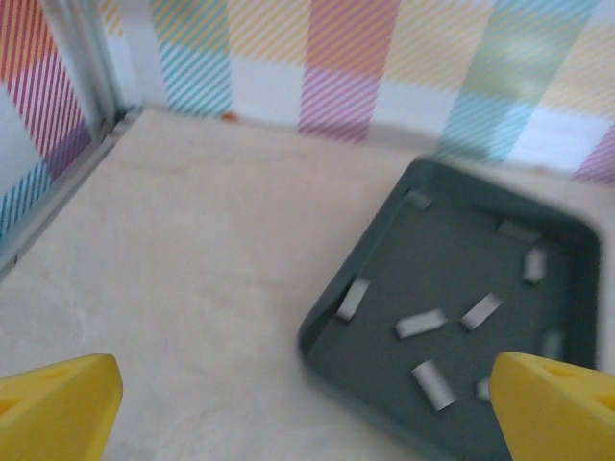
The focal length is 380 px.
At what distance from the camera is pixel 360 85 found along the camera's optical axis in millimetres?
432

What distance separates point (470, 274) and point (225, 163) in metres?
0.28

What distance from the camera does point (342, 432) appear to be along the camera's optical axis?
0.25m

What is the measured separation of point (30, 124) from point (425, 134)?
0.44 m

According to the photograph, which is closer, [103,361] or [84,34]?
[103,361]

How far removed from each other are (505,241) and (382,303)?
0.508ft

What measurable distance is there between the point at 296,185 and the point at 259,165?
0.05 metres

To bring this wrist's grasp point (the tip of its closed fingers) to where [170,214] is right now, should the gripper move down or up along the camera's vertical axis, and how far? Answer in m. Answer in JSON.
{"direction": "up", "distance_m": 0.052}

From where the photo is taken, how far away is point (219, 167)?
41.6cm

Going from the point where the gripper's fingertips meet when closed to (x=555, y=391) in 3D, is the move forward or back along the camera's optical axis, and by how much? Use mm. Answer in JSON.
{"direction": "back", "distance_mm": 22}

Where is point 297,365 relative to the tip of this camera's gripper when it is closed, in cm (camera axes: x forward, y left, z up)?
(18.2, 0.4, -6.2)

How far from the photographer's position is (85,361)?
8.3cm

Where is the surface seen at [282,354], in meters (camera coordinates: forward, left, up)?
(0.279, 0.014, -0.091)

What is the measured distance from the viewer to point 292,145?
0.46 metres

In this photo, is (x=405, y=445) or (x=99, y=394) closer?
(x=99, y=394)

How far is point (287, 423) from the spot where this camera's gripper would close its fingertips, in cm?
18.1

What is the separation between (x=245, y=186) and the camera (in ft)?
1.31

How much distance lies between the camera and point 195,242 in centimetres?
34.3

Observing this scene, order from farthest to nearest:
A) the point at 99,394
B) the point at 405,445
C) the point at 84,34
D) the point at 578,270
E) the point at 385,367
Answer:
the point at 84,34 → the point at 578,270 → the point at 385,367 → the point at 405,445 → the point at 99,394

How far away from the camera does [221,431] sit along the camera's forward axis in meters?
0.24

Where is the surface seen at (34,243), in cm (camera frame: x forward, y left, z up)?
(32.7, 23.5, -1.0)

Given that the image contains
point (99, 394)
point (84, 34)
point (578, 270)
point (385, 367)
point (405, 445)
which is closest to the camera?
point (99, 394)

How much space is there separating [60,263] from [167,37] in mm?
278

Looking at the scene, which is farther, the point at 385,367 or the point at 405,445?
the point at 385,367

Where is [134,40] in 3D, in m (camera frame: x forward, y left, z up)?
(0.437, 0.197, 0.224)

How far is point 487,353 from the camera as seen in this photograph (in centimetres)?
28.9
